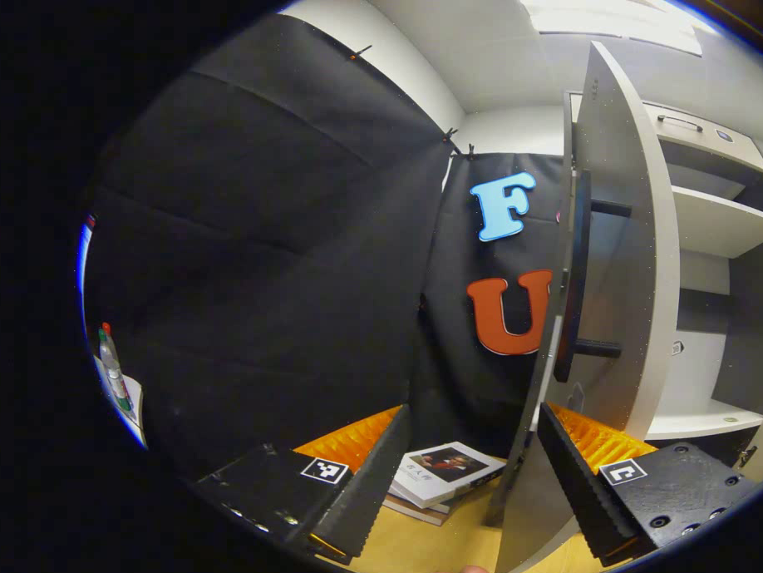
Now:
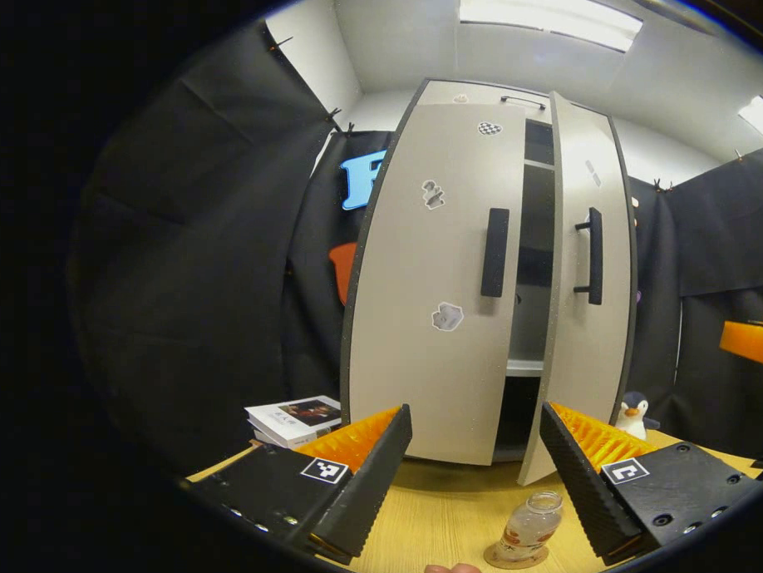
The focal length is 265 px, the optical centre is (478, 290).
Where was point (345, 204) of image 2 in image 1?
[482, 235]
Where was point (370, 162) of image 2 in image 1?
[502, 188]
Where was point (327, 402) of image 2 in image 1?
[464, 450]
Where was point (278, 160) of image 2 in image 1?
[401, 185]
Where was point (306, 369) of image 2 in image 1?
[433, 407]
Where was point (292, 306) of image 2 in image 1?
[425, 341]
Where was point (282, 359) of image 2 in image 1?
[407, 395]
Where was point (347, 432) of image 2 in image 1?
on the gripper
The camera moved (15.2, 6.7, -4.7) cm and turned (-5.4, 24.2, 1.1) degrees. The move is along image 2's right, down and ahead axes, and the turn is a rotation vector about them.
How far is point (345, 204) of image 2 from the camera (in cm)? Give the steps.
Same point in image 1: (482, 235)
Lens distortion: too large to triangulate
Depth by eye: about 96.3 cm
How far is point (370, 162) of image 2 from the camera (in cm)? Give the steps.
Same point in image 1: (502, 188)
Lens distortion: too large to triangulate
Depth by eye: about 98.4 cm
